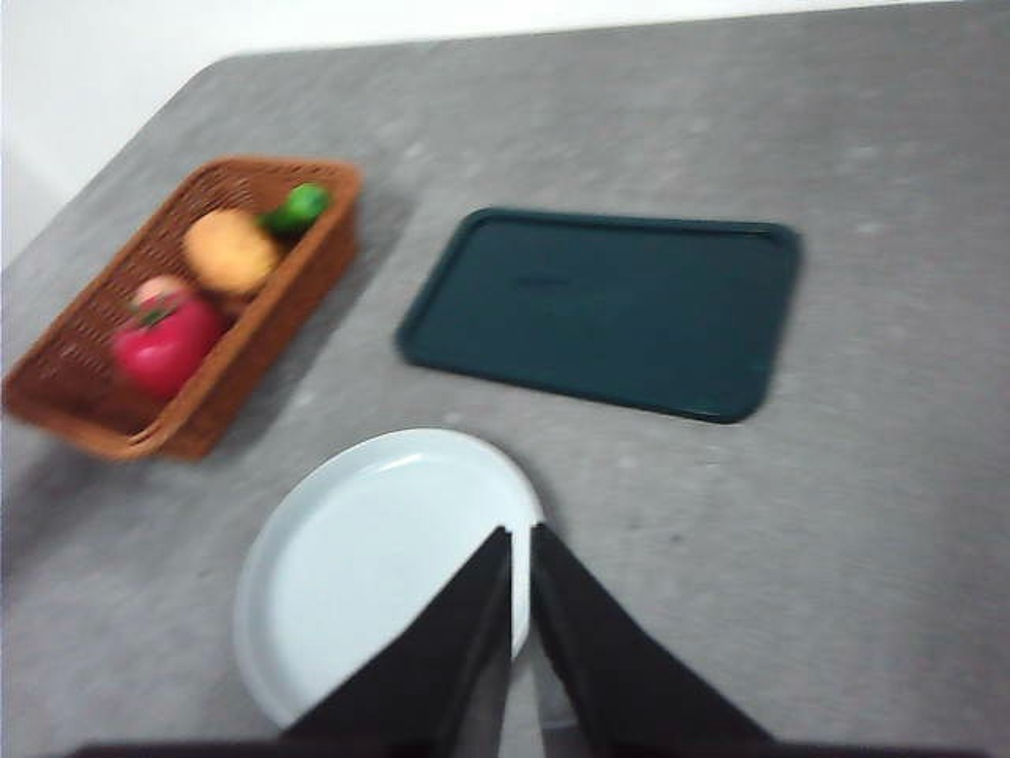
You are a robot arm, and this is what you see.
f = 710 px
Input: From the camera's view, does the tray near <657, 315> sit to the right or to the left of the tomato near <160, 348>?
Output: right
Input: In camera-relative terms, what left/right, up/down and forward/back movement carries the tomato near <160, 348> to the position of the basket near <65, 387>?
Output: left: 107 millimeters; down: 29 millimeters; forward: 62 millimeters
Input: With the tomato near <160, 348> as the reference, is the white plate near <373, 532> to its left or right in the image?
Output: right
Input: As seen in the frame, should the white plate near <373, 532> be carried up or down to reach the basket near <65, 387>?
Output: up
